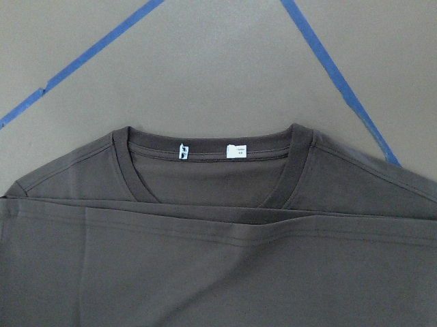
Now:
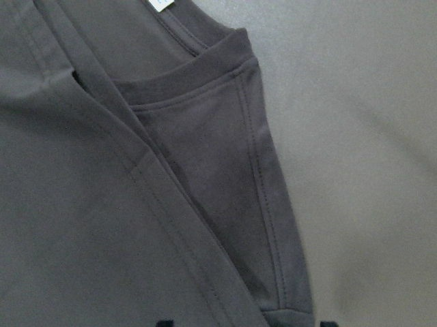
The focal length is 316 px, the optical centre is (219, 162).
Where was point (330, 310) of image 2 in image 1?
out of view
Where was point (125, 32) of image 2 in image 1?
[90, 167]
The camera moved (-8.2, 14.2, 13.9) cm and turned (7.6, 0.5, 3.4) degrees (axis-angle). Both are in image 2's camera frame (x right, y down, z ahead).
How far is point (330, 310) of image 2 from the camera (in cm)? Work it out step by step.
In image 1: out of view, so can't triangulate
Depth ≈ 15.7 cm
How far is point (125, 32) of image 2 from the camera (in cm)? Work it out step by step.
In image 1: (90, 167)
Lens distortion: small
Without the rotation = (90, 167) rotated by (-7.6, -0.5, -3.4) degrees = (87, 217)
Shift in y = 217 − 32 = 185 px
Pixels from centre = 217 − 162 = 55 px
Depth = (focal length × move down − pixels from centre × move ahead) / shift = (316 × 14.2 − 55 × 13.9) / 185 = (4487.2 − 764.5) / 185 = 3722.7 / 185 = 20.1 cm
